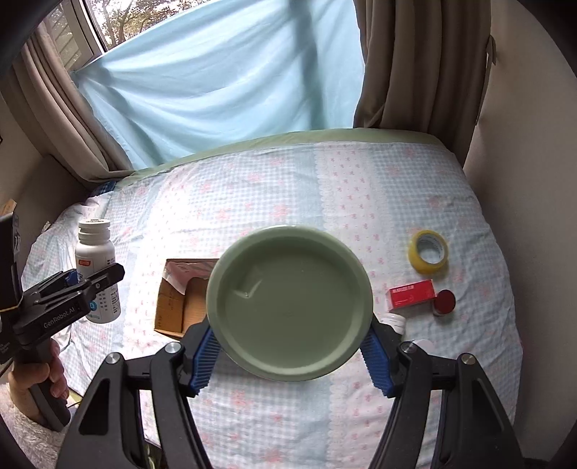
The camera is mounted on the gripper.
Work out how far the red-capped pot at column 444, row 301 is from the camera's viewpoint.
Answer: Approximately 14.4 inches
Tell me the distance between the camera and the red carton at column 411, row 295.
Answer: Approximately 15.3 inches
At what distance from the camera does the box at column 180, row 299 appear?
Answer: Approximately 19.1 inches
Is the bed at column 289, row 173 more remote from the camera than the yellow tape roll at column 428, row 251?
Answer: Yep
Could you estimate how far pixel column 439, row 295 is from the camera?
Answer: Approximately 14.8 inches
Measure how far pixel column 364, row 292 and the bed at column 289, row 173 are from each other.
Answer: Approximately 23.5 inches
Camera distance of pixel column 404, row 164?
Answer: Approximately 22.7 inches
